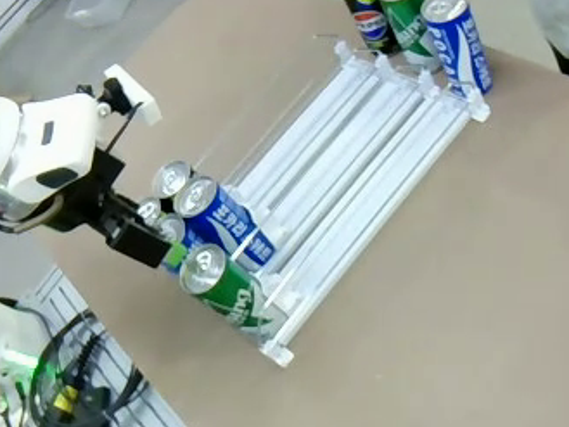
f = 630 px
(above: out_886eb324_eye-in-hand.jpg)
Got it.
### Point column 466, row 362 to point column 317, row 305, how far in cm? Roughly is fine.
About 18 cm

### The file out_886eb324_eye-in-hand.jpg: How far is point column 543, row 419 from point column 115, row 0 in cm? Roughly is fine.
About 343 cm

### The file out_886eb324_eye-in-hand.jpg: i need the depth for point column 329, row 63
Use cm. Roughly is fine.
About 89 cm

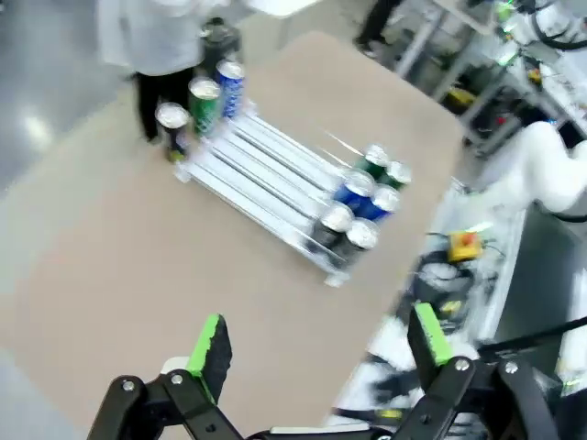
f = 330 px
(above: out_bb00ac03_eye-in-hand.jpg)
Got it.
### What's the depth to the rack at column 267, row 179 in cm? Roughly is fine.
About 66 cm

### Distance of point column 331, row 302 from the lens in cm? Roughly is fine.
About 60 cm

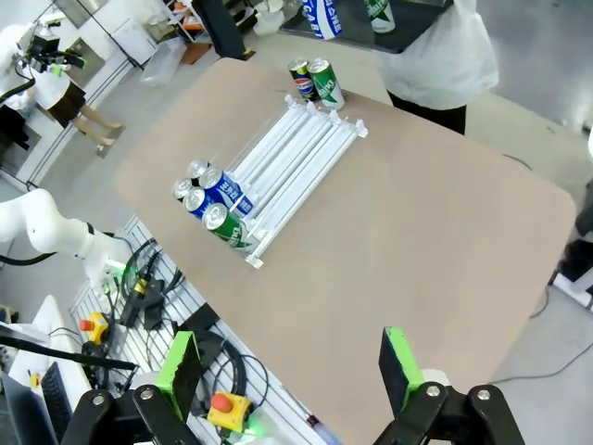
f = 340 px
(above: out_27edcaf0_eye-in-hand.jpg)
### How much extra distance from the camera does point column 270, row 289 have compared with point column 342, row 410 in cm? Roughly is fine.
About 14 cm

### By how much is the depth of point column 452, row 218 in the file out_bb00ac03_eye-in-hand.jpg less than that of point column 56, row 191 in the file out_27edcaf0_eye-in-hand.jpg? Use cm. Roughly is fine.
224 cm

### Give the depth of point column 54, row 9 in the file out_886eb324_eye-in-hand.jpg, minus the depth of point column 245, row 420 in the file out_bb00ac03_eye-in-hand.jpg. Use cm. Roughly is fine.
353 cm

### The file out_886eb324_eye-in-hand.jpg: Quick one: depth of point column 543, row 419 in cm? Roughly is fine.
About 50 cm

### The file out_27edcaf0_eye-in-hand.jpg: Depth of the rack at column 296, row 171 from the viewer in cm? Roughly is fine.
About 73 cm

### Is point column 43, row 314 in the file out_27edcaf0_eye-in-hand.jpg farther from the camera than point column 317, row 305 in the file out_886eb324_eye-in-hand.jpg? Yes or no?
Yes

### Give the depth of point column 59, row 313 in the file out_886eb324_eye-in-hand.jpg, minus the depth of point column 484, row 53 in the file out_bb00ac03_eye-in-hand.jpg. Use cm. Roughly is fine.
-59 cm

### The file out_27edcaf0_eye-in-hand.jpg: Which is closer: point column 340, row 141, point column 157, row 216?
Point column 340, row 141

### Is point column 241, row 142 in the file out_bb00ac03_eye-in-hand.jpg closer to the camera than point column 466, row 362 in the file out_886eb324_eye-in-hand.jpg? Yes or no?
No

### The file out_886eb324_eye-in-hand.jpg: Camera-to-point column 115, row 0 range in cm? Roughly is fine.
About 339 cm

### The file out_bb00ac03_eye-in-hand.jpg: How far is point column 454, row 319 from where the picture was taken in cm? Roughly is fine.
About 79 cm

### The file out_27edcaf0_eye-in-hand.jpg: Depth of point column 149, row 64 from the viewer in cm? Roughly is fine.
About 320 cm

